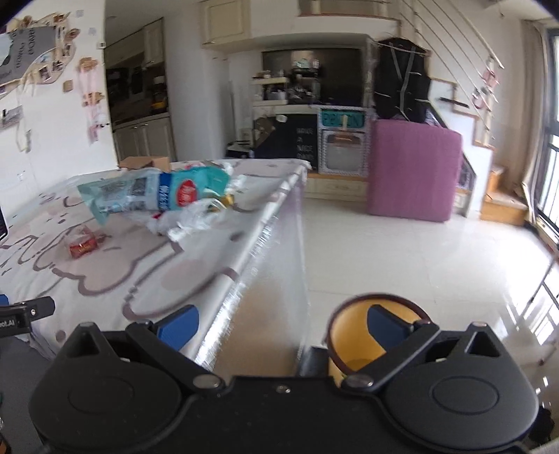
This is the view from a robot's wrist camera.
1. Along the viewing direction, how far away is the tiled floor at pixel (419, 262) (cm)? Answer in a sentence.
In camera coordinates, the tiled floor at pixel (419, 262) has a depth of 150 cm.
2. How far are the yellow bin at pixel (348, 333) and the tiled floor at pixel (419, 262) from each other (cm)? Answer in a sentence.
A string stretched from the yellow bin at pixel (348, 333) to the tiled floor at pixel (419, 262) would measure 112 cm.
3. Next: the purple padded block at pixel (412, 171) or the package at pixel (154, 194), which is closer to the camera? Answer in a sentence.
Between the purple padded block at pixel (412, 171) and the package at pixel (154, 194), the one closer to the camera is the package.
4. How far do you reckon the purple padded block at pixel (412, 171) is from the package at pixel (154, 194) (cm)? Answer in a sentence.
A string stretched from the purple padded block at pixel (412, 171) to the package at pixel (154, 194) would measure 187 cm.
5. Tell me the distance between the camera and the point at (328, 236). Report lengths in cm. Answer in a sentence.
The point at (328, 236) lies at roughly 179 cm from the camera.
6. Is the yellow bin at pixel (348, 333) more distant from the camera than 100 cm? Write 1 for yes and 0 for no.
0
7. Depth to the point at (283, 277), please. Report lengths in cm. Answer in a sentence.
The camera is separated from the point at (283, 277) by 52 cm.
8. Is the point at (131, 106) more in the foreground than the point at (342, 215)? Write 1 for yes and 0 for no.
0
